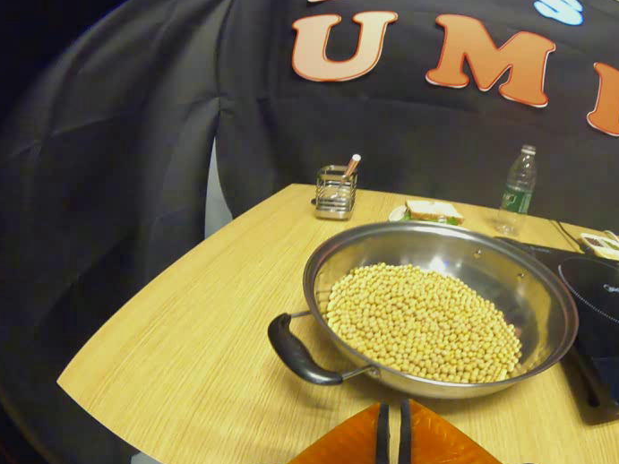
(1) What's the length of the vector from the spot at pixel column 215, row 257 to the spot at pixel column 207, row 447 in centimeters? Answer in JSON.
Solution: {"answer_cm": 33}
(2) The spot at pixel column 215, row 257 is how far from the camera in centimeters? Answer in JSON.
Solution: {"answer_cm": 44}
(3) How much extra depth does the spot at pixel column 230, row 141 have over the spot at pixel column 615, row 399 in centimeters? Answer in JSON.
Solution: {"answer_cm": 87}
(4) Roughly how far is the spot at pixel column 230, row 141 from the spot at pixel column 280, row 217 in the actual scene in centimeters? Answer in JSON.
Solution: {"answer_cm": 53}
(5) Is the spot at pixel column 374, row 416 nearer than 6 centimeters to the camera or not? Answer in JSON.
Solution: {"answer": false}
